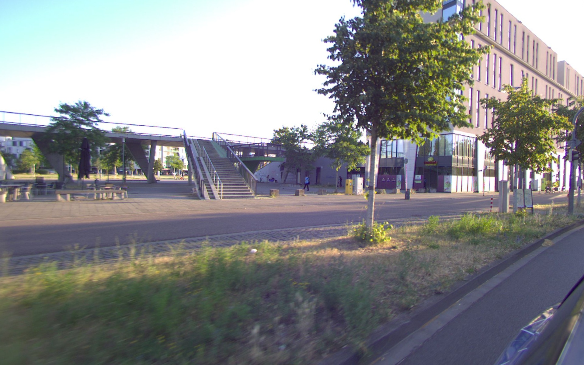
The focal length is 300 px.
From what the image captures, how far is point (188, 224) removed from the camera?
9.83 m

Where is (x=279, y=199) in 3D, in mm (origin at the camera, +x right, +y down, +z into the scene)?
(-535, 1228, 18915)

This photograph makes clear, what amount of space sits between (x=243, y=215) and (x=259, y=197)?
7178 millimetres

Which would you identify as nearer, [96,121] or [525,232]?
[525,232]

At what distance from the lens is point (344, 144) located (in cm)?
2713

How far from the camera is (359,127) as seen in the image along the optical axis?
23.4ft

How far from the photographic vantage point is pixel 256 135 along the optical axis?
47374mm

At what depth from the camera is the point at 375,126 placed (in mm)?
6729

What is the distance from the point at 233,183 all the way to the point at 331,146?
1016cm

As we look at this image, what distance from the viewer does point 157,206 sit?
13959 mm

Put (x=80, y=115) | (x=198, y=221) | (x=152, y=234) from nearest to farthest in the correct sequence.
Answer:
(x=152, y=234) < (x=198, y=221) < (x=80, y=115)

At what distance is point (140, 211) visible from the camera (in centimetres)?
1233

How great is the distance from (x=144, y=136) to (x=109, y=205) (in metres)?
27.0

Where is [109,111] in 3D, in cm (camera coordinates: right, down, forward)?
(-1840, -668, 3105)

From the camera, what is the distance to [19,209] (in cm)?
1174

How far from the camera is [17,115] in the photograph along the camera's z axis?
103 ft

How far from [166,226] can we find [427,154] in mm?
35906

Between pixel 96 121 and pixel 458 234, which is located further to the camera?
pixel 96 121

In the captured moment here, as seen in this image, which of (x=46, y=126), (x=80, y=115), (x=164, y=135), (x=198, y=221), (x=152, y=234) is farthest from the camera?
(x=164, y=135)

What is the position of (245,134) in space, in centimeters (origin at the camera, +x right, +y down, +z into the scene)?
(-658, -659, 4632)

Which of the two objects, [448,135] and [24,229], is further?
[448,135]

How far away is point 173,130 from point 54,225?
109ft

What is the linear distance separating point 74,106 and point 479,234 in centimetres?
3430
